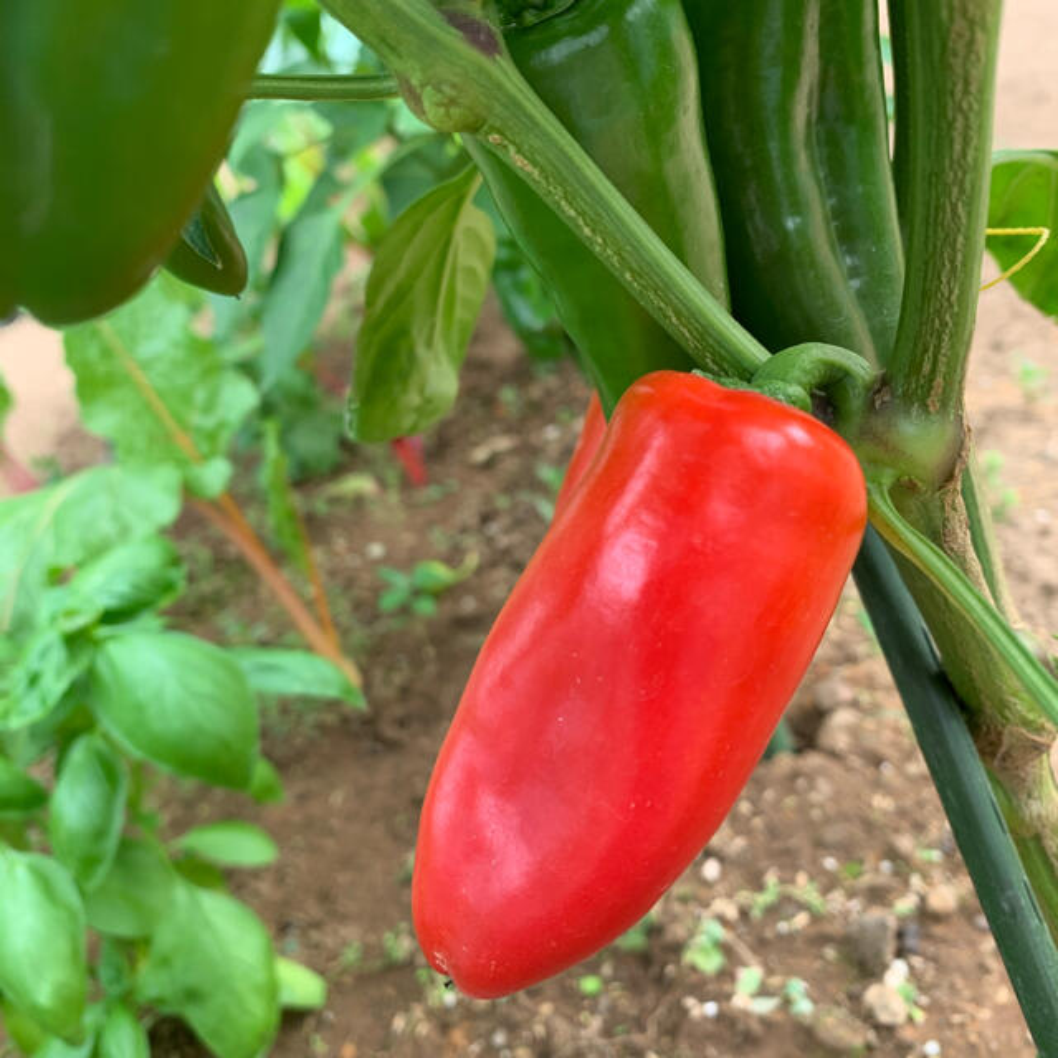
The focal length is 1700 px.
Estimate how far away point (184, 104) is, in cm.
21.6
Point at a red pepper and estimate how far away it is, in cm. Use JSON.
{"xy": [630, 680], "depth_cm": 29.0}
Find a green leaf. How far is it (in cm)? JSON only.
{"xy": [422, 313], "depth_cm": 41.1}
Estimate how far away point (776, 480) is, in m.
0.284
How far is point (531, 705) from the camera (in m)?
0.296
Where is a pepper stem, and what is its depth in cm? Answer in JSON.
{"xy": [324, 88], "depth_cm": 30.9}
